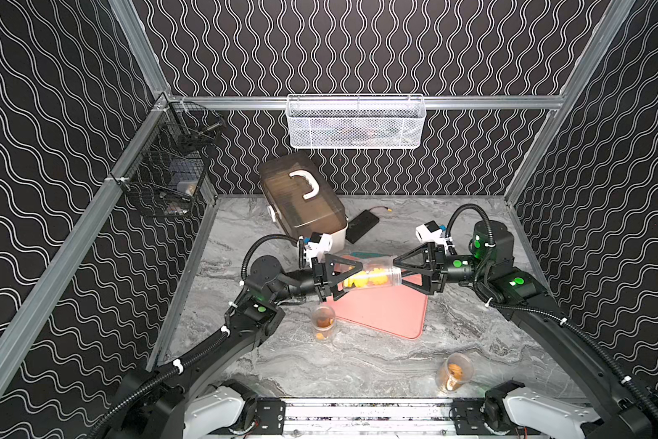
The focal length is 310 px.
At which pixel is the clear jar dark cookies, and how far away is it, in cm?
(323, 316), 92.6 cm
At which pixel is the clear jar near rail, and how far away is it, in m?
(455, 371), 0.773 m
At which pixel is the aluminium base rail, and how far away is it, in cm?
(461, 417), 75.3 cm
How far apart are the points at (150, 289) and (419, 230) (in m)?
0.76
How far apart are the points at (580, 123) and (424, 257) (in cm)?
69.1
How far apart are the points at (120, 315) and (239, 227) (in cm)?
46.5
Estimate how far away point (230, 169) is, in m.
1.18
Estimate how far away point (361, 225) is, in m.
1.12
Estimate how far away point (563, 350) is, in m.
0.47
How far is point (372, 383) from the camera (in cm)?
81.1
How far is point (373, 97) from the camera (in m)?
0.96
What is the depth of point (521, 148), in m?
1.10
